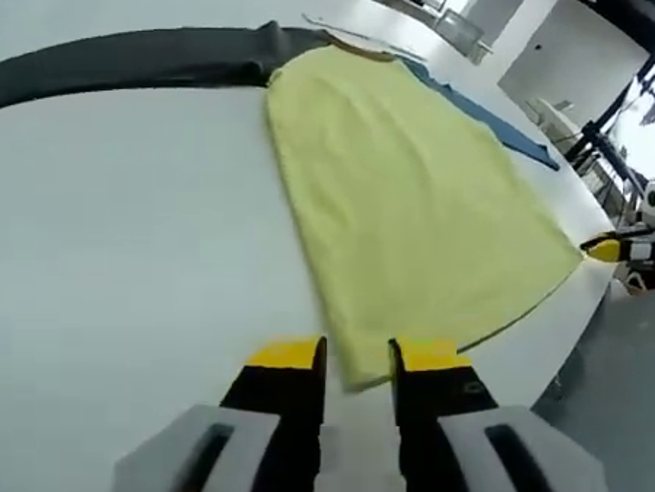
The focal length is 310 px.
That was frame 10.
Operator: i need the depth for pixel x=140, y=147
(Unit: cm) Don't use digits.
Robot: sixteen centimetres
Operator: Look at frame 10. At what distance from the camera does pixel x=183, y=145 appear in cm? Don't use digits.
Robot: eighteen centimetres
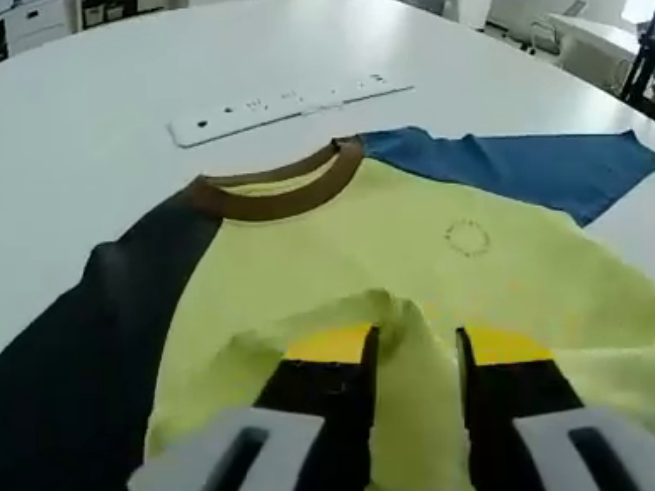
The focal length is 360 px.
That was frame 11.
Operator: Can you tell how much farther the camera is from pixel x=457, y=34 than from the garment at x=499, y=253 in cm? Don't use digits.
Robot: thirty-nine centimetres
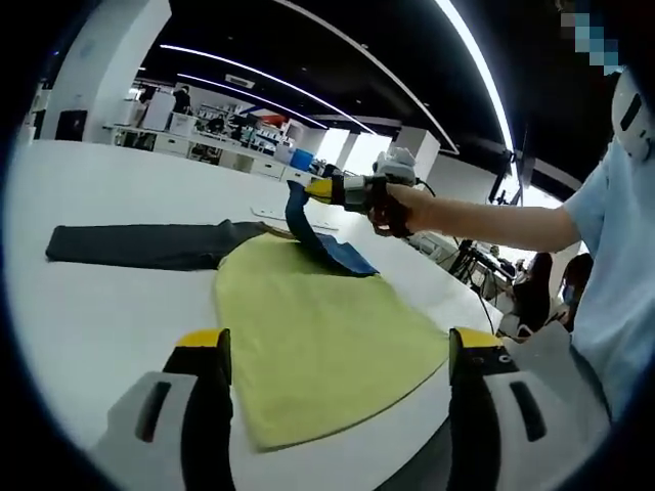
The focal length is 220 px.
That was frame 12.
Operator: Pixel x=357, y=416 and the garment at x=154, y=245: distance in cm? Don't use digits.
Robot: thirty-four centimetres
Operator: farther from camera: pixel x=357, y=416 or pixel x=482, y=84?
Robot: pixel x=482, y=84
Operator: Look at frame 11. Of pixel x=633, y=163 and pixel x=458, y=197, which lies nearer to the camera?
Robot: pixel x=458, y=197
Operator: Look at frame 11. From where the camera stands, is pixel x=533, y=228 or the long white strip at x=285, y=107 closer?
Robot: pixel x=533, y=228
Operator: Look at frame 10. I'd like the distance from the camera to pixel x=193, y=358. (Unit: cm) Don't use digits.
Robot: twelve centimetres
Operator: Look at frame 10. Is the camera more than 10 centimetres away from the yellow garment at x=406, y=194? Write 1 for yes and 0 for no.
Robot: 1
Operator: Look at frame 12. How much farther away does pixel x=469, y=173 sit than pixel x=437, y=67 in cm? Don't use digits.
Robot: two hundred twenty-one centimetres
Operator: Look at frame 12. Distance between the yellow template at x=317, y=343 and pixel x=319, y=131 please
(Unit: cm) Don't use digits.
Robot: six hundred twenty-seven centimetres
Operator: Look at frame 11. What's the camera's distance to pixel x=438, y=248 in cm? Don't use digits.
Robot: twenty-three centimetres
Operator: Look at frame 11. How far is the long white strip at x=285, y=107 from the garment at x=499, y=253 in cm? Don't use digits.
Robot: twenty-five centimetres
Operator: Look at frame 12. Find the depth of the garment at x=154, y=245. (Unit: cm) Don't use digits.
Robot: twenty-four centimetres
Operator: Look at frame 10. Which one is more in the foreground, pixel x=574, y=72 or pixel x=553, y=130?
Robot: pixel x=553, y=130
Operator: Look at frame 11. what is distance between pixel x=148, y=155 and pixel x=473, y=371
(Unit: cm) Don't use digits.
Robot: thirty centimetres
